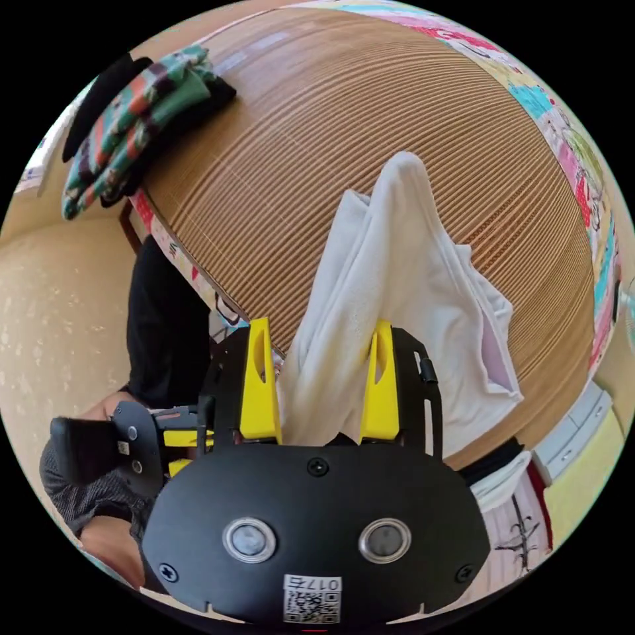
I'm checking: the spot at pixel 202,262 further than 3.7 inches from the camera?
yes
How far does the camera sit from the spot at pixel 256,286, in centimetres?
19.2
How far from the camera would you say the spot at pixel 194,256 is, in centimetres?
19.8
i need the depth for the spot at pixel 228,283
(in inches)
7.7
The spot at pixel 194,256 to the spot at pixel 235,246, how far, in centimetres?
7.1
